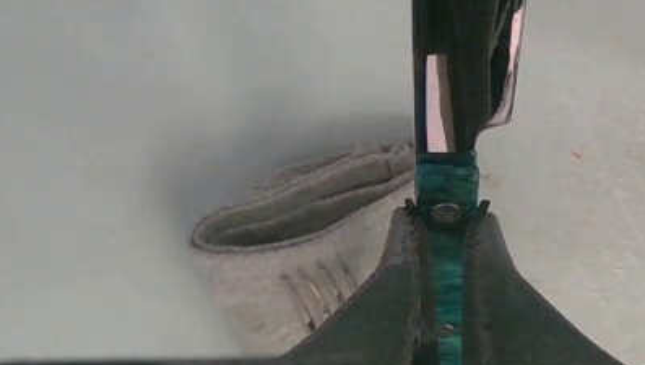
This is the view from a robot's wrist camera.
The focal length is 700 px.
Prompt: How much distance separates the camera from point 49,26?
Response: The depth is 0.236 metres.

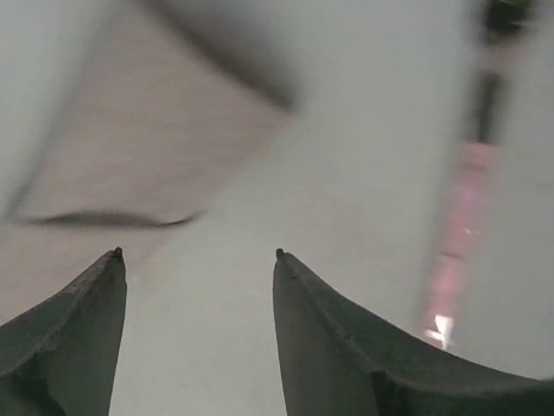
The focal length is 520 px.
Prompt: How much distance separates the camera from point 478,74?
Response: The depth is 0.228 metres.

